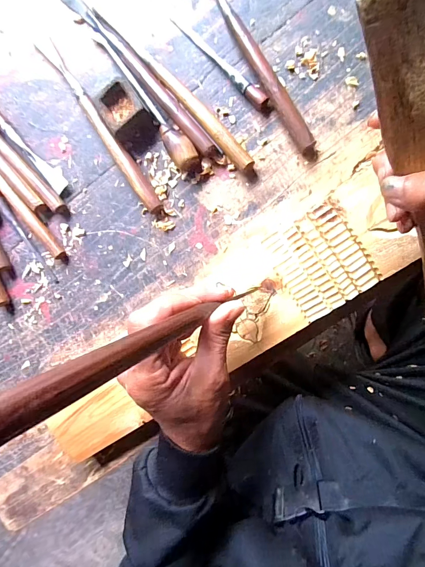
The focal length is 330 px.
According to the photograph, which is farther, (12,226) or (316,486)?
(12,226)

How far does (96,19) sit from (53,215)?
22.8cm

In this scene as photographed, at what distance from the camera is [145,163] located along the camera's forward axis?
39.1cm

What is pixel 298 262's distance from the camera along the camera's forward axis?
0.330 m

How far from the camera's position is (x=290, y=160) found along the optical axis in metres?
0.355

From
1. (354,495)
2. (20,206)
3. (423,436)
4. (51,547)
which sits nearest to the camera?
(354,495)

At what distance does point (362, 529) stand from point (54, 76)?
566 mm

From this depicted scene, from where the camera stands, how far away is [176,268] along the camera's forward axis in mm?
388

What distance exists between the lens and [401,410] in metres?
0.377

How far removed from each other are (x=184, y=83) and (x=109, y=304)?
0.878 feet

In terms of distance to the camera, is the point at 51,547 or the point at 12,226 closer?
the point at 12,226

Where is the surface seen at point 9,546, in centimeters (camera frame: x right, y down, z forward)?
(-61.7, 80.8, 104.6)

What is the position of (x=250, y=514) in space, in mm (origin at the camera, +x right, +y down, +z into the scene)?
(44, 260, 364)

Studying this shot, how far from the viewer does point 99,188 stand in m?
0.408

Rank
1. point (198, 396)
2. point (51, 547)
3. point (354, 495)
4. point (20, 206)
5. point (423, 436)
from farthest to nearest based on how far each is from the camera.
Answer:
point (51, 547), point (20, 206), point (423, 436), point (354, 495), point (198, 396)

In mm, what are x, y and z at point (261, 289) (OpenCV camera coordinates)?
(52, 7, 337)

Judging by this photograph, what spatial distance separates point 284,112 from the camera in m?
0.342

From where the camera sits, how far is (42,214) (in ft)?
1.382

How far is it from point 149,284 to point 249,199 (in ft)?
0.498

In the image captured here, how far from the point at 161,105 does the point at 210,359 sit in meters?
0.288

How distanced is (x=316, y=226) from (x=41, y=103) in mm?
359

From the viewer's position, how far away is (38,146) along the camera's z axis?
1.372ft

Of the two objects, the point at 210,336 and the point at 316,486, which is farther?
the point at 316,486
